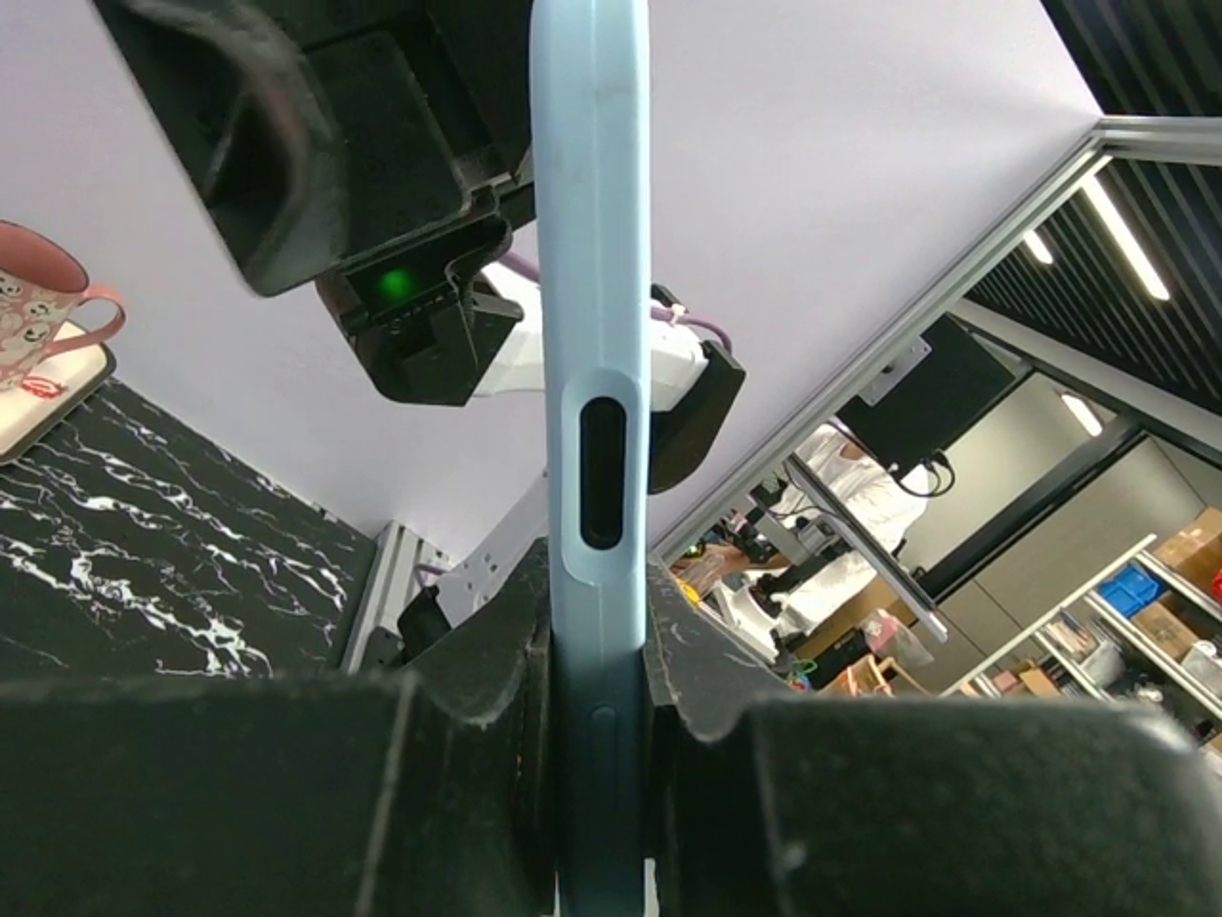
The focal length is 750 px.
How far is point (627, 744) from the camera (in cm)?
9.3
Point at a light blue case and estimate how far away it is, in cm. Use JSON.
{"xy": [587, 42], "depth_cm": 7.6}
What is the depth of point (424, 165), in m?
0.191
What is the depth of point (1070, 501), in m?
4.326
